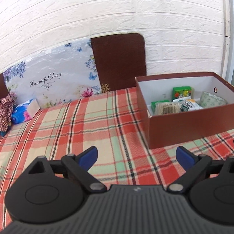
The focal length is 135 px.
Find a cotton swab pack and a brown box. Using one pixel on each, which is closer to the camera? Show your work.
Cotton swab pack: pixel (168, 107), depth ≈ 35.3 cm
Brown box: pixel (193, 124), depth ≈ 27.9 cm
Comparison: 27.9 < 35.3
Closer: brown box
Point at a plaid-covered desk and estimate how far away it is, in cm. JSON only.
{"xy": [85, 126], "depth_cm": 40.1}
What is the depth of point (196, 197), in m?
0.050
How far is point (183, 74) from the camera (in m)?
0.404
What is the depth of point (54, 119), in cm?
44.0
